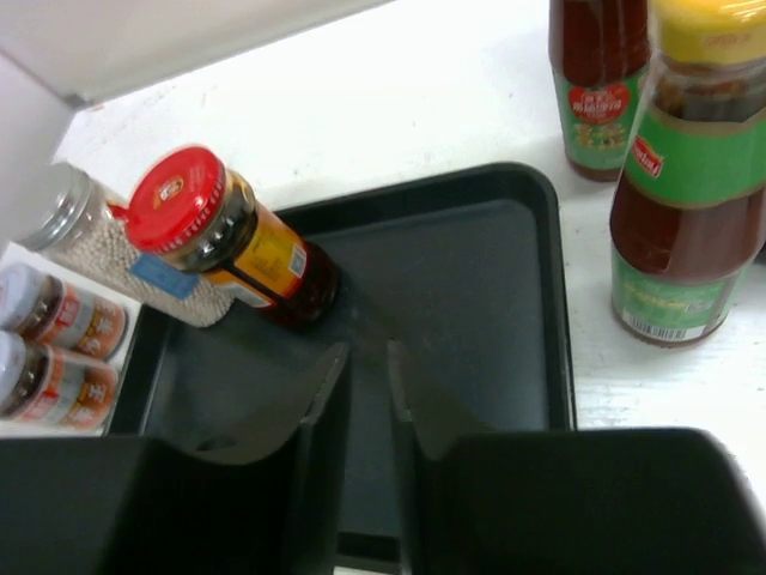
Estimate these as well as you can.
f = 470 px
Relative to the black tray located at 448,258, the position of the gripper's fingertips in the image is lower.
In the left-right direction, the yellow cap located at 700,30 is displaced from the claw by 73 mm right.
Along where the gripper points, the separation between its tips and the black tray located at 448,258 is 142 mm.
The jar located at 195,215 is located 139 mm from the end effector's fingertips.
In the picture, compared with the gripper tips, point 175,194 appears higher.
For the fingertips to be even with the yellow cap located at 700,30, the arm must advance 25 mm.
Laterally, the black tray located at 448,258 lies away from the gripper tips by 49 mm right.
